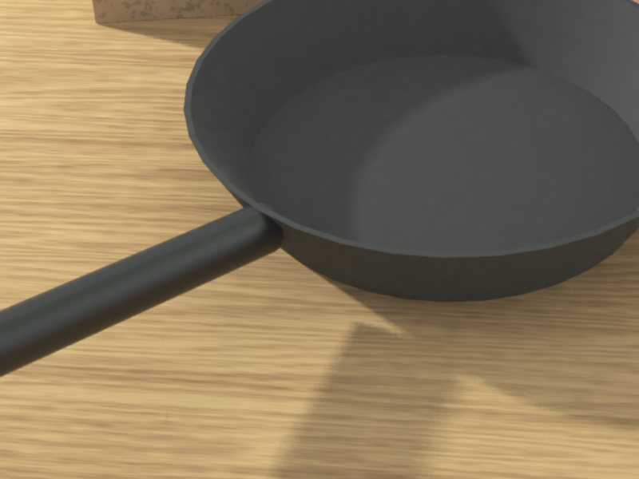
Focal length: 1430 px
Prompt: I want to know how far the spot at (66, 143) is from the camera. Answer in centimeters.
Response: Maybe 70.4 centimetres.

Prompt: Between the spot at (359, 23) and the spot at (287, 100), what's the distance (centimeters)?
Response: About 5.9 centimetres, straight-line.

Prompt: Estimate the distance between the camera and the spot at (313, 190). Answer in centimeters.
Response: Approximately 66.1 centimetres.

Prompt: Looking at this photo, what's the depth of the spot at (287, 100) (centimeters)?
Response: Maybe 71.9 centimetres.

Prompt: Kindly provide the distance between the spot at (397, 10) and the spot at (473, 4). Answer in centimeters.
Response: Approximately 3.9 centimetres.

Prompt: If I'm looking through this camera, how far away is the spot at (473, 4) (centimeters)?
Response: About 74.1 centimetres.

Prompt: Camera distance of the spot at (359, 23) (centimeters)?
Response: That's 73.9 centimetres.

